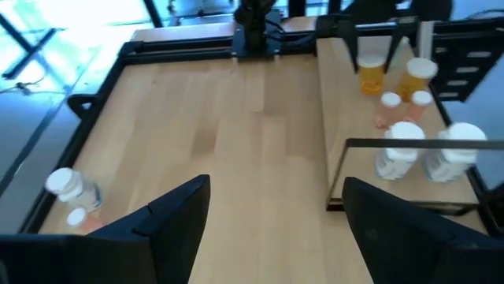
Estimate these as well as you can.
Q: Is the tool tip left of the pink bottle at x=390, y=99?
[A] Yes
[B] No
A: [A]
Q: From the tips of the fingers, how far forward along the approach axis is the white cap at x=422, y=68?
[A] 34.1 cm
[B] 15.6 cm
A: [A]
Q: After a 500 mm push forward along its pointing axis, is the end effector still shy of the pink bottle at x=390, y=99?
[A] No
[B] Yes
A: [A]
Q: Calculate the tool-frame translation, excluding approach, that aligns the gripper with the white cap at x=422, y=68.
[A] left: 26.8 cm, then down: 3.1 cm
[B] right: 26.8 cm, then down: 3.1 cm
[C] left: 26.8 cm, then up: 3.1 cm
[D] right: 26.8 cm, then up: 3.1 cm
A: [D]
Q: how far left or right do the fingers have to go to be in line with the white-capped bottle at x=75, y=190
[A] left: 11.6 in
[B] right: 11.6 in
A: [A]
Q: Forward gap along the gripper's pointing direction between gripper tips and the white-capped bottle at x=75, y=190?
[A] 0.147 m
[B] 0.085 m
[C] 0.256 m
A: [C]
